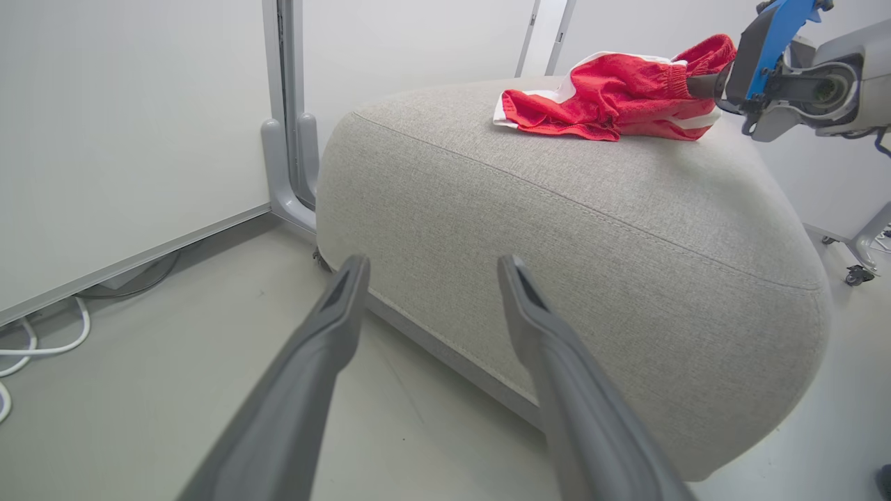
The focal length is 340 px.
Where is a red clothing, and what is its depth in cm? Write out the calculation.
Location: (620, 96)
Endpoints: (609, 52), (621, 134)
Size in the image = √((621 - 609)² + (134 - 52)²) = 83 px
Actual size ≈ 8.6 cm
Depth = focal length · actual size / size in the image = 340 · 8.6 / 83 = 35.2 cm
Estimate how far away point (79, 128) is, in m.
0.376
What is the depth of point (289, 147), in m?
0.658
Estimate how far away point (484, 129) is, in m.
0.353
